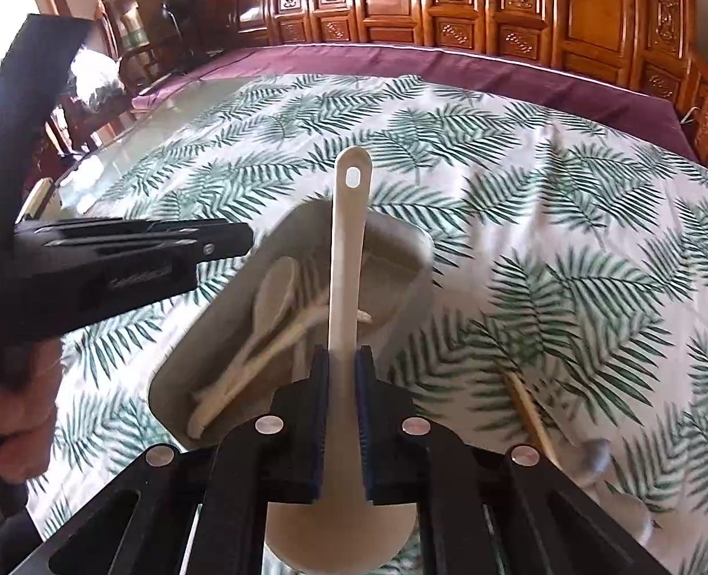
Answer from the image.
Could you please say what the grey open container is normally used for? Holding or storing items.
Where along the depth axis is the point near (596, 457), counting from the camera in cm? 17.6 centimeters
What depth would a depth sensor at the camera report for the leaf-print cloth near (573, 228) in cm? 29.1 centimeters
Work out how far the leaf-print cloth near (573, 228) is from the point near (596, 457). Answer in cm. 21.2 centimeters
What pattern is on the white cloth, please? The white cloth has a pattern of green fern-like or palm-like leaves.
Which is closest to the camera between pixel (300, 27) and pixel (623, 420)? Pixel (623, 420)
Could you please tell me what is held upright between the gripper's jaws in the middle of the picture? It is a beige utensil with a long handle and a hole near the handle's end.
